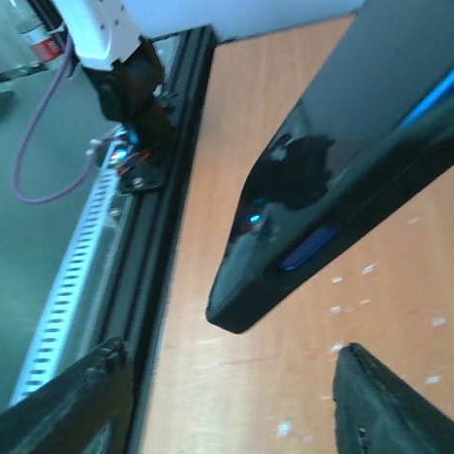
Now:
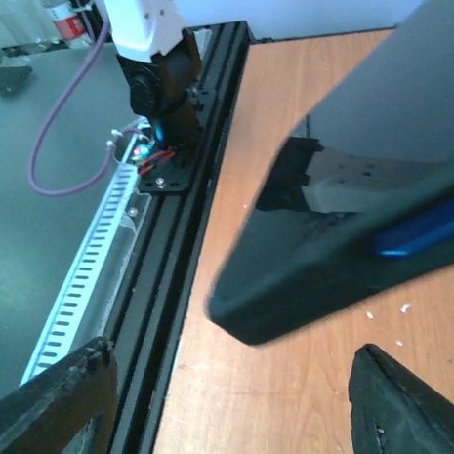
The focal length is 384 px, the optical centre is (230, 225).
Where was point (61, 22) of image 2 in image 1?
[38, 46]
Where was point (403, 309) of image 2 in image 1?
[366, 271]
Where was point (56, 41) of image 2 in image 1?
[35, 65]
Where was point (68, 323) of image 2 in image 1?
[62, 320]
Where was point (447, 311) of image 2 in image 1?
[408, 268]
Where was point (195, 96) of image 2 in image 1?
[166, 99]
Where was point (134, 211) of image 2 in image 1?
[116, 211]
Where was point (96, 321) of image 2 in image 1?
[87, 315]
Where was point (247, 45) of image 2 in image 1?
[214, 47]
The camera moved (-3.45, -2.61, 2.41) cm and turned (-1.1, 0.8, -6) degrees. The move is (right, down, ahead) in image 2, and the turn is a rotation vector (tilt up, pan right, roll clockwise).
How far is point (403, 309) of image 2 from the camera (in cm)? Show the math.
Same point in image 1: (366, 271)
Lens distortion: small
Without the rotation = (366, 271) rotated by (1.1, -0.8, 6) degrees = (355, 277)
Parallax in x = 355 - 403 = -48 px
Pixels from centre = 355 - 230 = 125 px
Depth = (focal length * move right - pixels from centre * move ahead) / parallax = (384 * (-3.45) - 125 * 2.41) / (-48) = (-1324.8 - 301.25) / (-48) = -1626.05 / (-48) = 33.9 cm
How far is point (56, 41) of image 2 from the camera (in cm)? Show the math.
Same point in image 1: (35, 65)
Lens distortion: small
Without the rotation = (35, 65) rotated by (1.1, -0.8, 6) degrees = (45, 35)
Parallax in x = 45 - 56 = -11 px
Pixels from centre = 45 - 230 = -185 px
Depth = (focal length * move right - pixels from centre * move ahead) / parallax = (384 * (-3.45) - (-185) * 2.41) / (-11) = (-1324.8 - (-445.85)) / (-11) = -878.95 / (-11) = 79.9 cm
